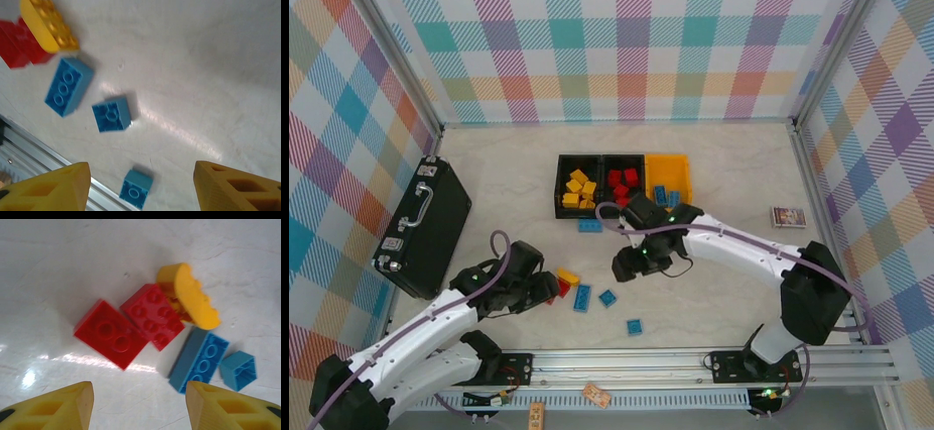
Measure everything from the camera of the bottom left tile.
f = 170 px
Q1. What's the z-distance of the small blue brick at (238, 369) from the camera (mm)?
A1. 197 millimetres

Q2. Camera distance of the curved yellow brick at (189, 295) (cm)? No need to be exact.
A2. 13 centimetres

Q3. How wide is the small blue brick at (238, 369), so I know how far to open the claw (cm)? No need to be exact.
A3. 4 centimetres

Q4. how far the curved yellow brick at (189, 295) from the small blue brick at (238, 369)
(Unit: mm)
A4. 126 millimetres

